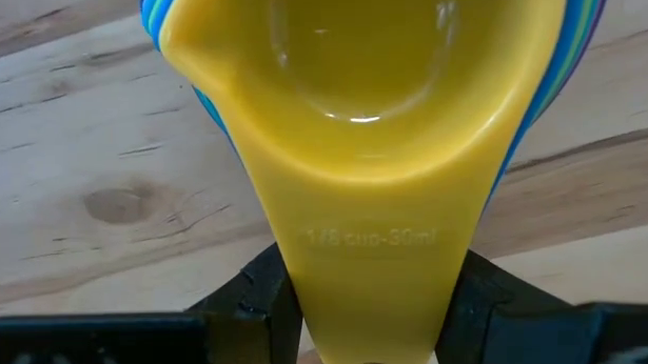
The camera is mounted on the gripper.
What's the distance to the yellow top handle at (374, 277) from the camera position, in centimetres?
about 7.1 cm
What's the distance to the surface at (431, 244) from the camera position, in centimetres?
about 6.6 cm
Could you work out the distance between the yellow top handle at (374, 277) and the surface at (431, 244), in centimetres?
about 1.4 cm
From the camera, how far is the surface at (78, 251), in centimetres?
about 15.5 cm
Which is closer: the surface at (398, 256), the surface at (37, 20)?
the surface at (398, 256)
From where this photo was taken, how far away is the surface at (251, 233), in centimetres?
about 15.0 cm
